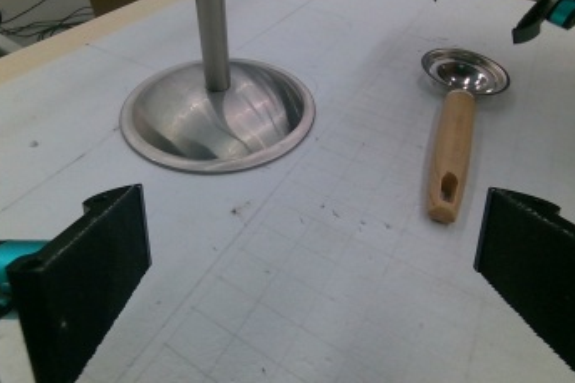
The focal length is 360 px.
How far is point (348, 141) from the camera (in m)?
0.269
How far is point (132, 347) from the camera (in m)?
0.161
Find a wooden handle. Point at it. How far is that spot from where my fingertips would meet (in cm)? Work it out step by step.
Where the fingertips would meet: pixel (306, 206), depth ≈ 11.4 cm
Wooden handle: pixel (447, 178), depth ≈ 22.7 cm
Forward = object depth - fingertip depth = 22.7 - 11.4 = 11.3 cm
Right of the fingertips ≈ 9.8 cm
Down from the fingertips ≈ -1.0 cm
Distance = sqrt(forward^2 + right^2 + down^2) = sqrt(11.3^2 + 9.8^2 + (-1.0)^2) = 15.0 cm
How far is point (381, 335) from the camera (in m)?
0.169
